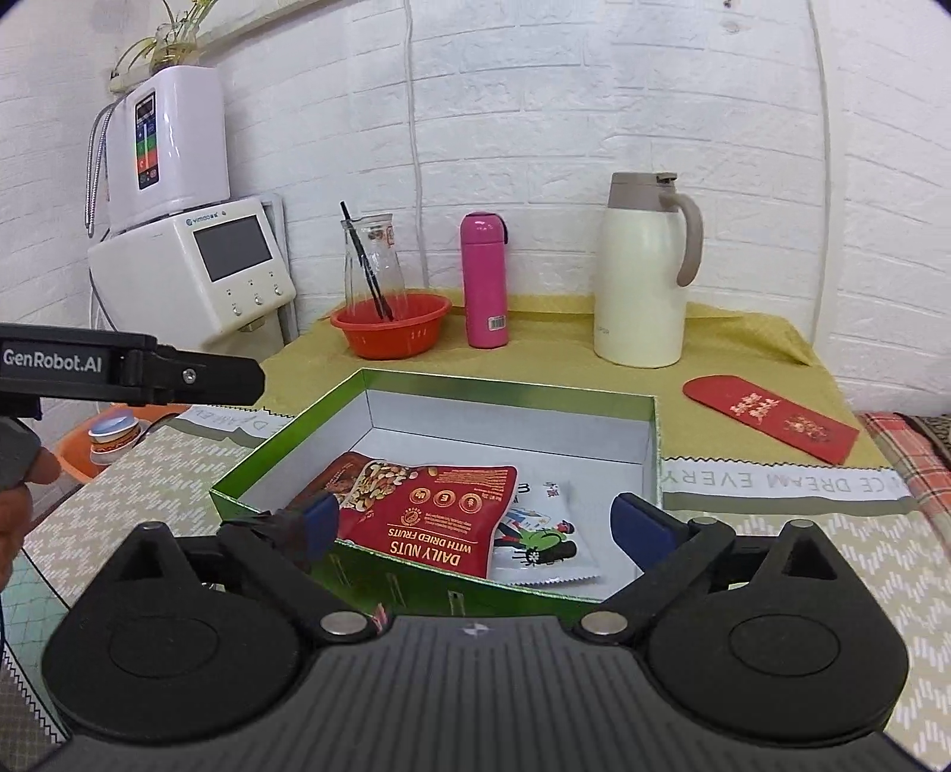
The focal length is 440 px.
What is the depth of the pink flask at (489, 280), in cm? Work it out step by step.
Physical size: about 6.2 cm
Endpoints: (463, 280), (505, 280)
Size in pixels = 505 - 463 = 42 px
Depth = focal length * physical size / size in pixels = 440 * 6.2 / 42 = 65.0 cm
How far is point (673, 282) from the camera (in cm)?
52.3
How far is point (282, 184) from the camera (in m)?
0.744
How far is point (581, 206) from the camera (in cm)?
62.4
